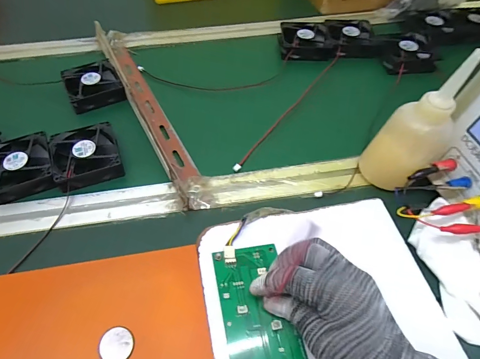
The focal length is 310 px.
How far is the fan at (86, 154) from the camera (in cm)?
39.9
